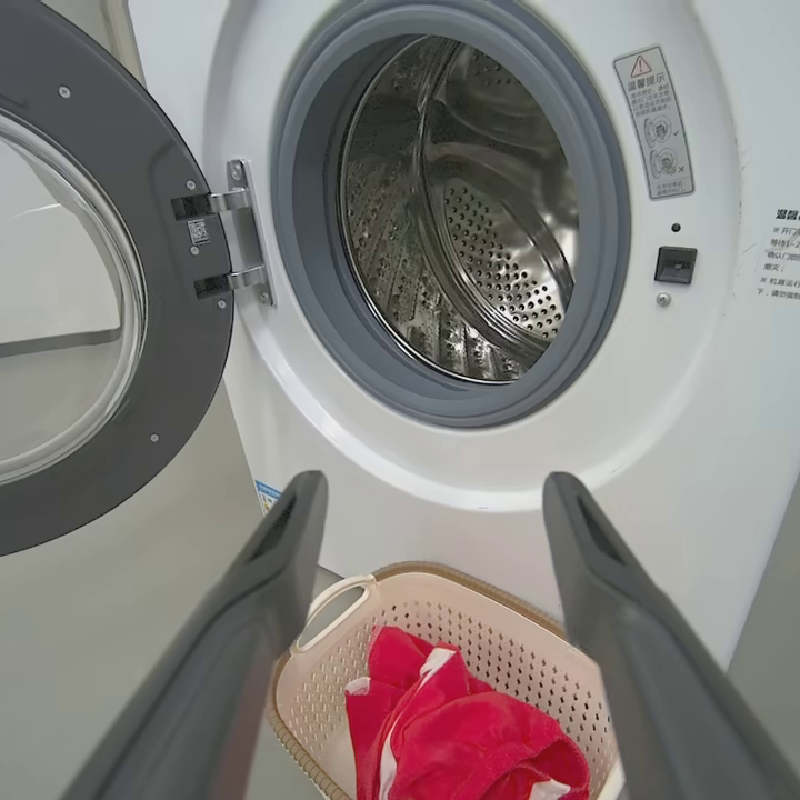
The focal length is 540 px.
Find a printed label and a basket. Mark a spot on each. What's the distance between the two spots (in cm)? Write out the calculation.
Printed label: at (652, 101), depth ≈ 31.7 cm
Basket: at (425, 598), depth ≈ 61.9 cm
Offset across the image ≈ 40.0 cm
Depth offset = 61.9 - 31.7 = 30.2 cm
Straight-line distance = √(offset across the image² + depth offset²) = √(40.0² + 30.2²) = 50.1 cm
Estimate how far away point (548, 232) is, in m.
0.772
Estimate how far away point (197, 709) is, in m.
0.065
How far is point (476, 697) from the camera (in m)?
0.491
